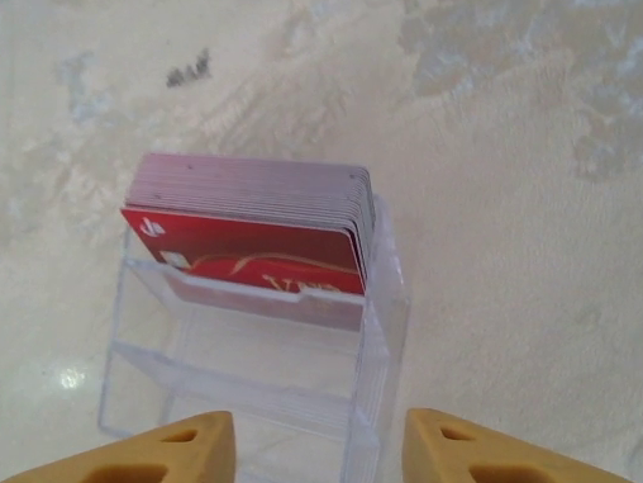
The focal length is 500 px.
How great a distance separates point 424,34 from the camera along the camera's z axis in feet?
0.815

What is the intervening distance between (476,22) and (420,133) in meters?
0.062

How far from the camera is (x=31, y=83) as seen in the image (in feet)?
1.101

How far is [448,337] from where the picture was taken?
0.204 meters

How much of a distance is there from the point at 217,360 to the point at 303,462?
0.201 ft

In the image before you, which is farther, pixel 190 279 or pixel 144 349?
pixel 144 349

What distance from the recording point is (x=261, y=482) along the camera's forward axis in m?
0.210

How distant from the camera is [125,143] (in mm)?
292

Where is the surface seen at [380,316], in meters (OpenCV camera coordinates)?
(0.021, 0.026, 0.174)

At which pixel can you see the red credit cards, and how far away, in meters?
(247,225), 0.156 meters

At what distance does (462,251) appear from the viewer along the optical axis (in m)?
0.212

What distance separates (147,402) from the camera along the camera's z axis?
0.240 metres

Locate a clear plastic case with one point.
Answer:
[251, 386]

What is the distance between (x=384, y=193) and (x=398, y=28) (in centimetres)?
8.9

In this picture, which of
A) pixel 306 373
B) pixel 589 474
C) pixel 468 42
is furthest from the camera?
pixel 468 42

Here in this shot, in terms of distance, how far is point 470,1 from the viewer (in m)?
0.246

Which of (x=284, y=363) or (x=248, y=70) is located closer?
(x=284, y=363)

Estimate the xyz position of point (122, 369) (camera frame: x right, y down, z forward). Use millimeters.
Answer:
(-101, 65, 250)

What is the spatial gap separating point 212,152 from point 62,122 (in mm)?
118
